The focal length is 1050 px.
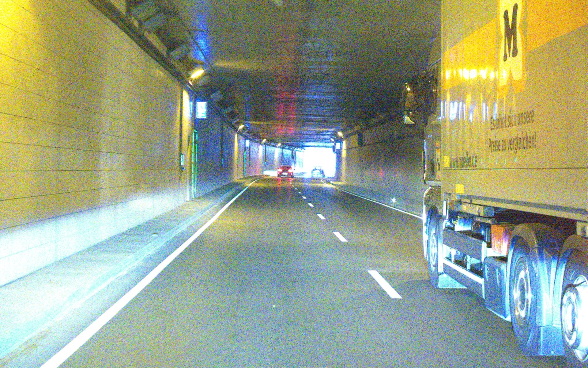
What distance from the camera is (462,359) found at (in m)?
8.56

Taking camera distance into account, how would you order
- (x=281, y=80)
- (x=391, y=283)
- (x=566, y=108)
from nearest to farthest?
(x=566, y=108) → (x=391, y=283) → (x=281, y=80)

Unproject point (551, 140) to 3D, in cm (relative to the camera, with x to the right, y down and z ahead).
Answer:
(193, -29, 779)

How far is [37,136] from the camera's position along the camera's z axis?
39.7ft

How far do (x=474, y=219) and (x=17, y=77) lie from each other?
5.17 m

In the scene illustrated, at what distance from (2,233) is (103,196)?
19.4 ft

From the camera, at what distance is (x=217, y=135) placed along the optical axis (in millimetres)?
45097

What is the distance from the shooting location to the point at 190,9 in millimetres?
21298

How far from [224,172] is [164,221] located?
27509 mm

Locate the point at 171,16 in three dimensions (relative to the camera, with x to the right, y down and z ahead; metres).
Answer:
(-2.40, -3.23, 20.82)

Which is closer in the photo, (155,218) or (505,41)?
(505,41)

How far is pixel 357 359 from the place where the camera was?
27.5ft

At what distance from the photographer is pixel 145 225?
847 inches

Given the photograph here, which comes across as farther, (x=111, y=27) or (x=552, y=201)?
(x=111, y=27)

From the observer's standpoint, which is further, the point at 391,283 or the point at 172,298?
the point at 391,283

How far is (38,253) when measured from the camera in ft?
40.1

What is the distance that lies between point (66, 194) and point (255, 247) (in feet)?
20.3

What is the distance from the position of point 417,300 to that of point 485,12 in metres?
3.62

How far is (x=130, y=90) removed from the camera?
754 inches

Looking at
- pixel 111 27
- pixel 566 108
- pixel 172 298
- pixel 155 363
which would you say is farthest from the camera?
pixel 111 27

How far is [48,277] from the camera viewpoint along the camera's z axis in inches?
493

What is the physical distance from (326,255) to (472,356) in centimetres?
941

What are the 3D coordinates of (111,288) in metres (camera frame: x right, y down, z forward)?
(-2.21, 1.31, 12.80)
